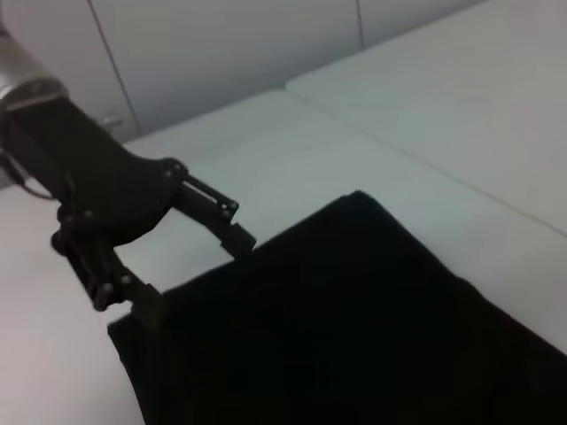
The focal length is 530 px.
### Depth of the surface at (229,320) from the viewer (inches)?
16.0 inches.

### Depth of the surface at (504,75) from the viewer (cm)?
69.4 centimetres.

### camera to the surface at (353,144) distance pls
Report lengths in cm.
61.7 centimetres.

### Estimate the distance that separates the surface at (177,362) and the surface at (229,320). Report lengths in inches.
2.0 inches.

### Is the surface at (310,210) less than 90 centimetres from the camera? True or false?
True.

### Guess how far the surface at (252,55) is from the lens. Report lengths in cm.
83.9 centimetres.

